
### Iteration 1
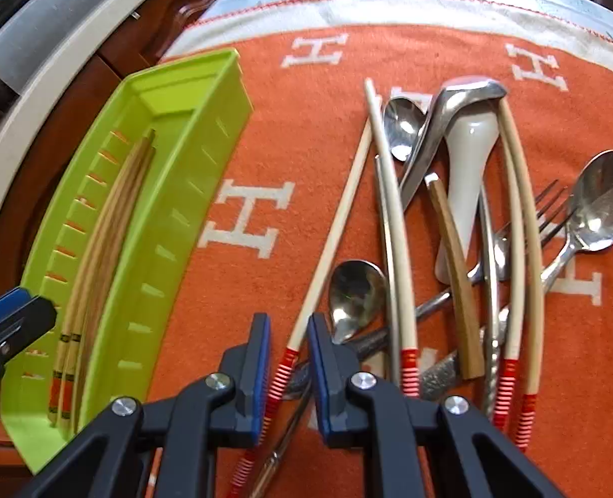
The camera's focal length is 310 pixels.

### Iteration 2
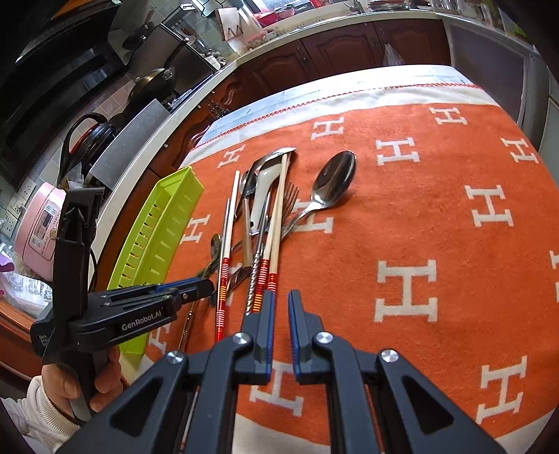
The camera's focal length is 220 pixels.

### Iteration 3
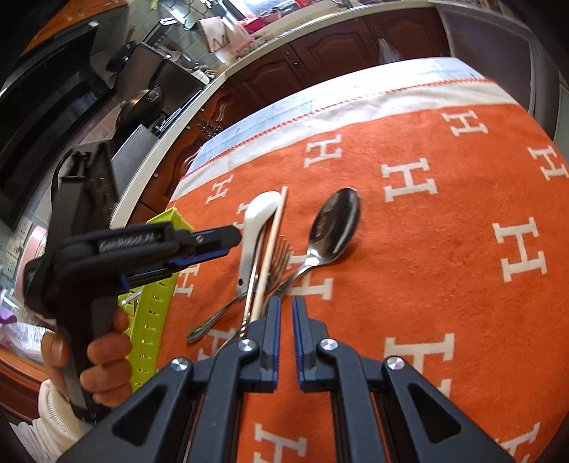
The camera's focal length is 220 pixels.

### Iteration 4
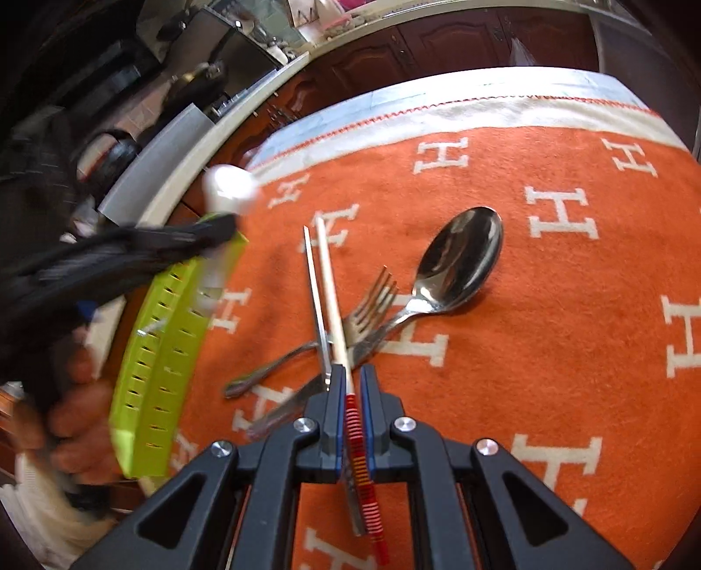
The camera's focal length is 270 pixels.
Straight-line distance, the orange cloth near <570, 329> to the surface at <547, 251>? It comes to 4.6 cm.
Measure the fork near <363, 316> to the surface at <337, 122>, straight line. About 32.7 cm, straight-line.
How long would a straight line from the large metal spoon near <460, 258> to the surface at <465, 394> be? It's about 6.5 cm.
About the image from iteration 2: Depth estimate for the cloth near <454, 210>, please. Maybe 13.2 cm.
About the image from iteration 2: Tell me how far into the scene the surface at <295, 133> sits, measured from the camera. The depth is 28.8 cm.
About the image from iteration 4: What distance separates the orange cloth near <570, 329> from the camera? Its depth is about 9.5 cm.
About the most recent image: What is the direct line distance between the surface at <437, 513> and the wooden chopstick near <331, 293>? I get 14.1 cm.
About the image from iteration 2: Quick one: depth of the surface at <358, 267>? The depth is 15.5 cm.
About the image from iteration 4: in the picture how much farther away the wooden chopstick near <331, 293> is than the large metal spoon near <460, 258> by 4.8 cm
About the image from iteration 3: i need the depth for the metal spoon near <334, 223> Somewhere near 15.7 cm.
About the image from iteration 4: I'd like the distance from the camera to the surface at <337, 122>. Approximately 33.2 cm.
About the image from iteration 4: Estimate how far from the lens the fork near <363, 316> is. Roughly 15.7 cm from the viewpoint.
